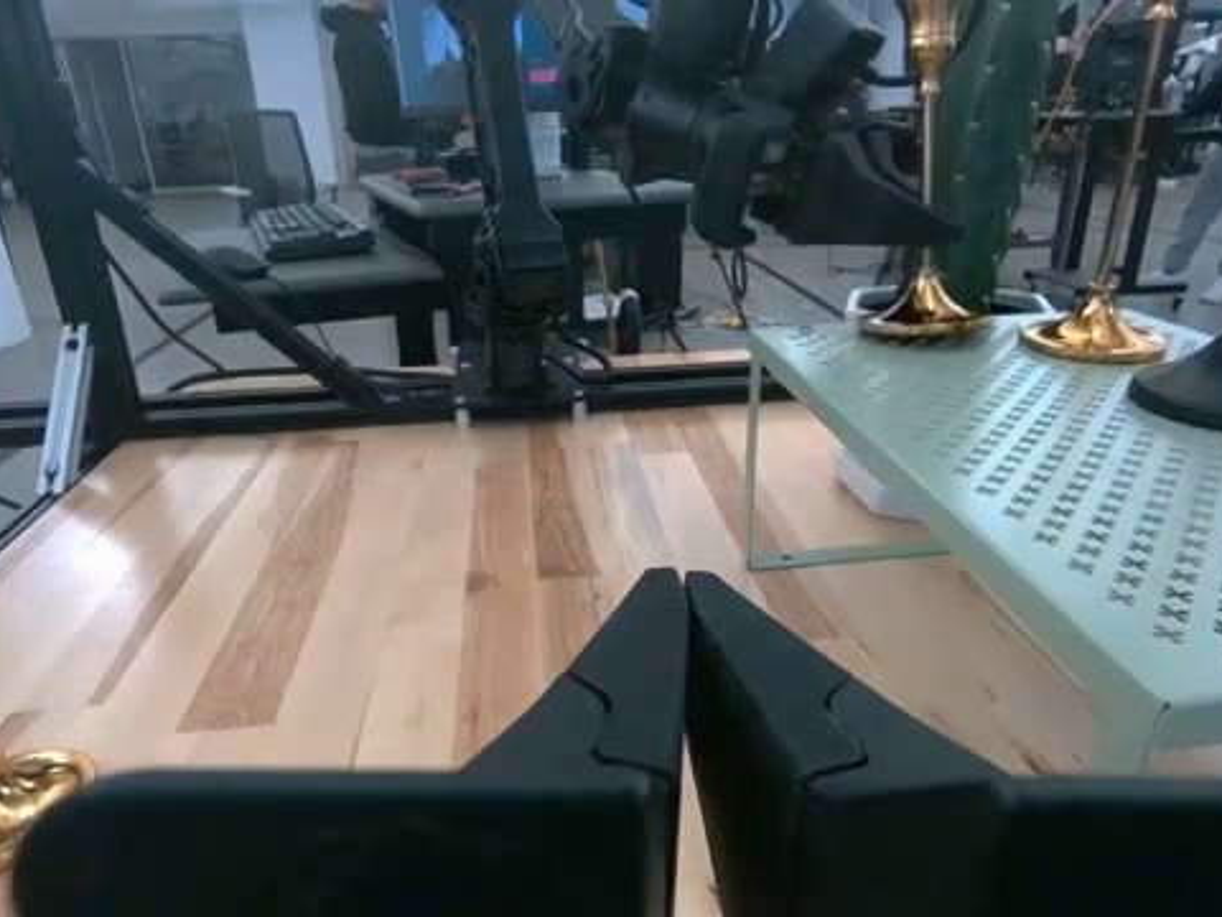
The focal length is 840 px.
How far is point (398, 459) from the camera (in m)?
0.686
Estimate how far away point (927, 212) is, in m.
0.401
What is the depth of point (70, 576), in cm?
52.4
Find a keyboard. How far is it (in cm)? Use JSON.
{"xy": [301, 230], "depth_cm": 123.5}
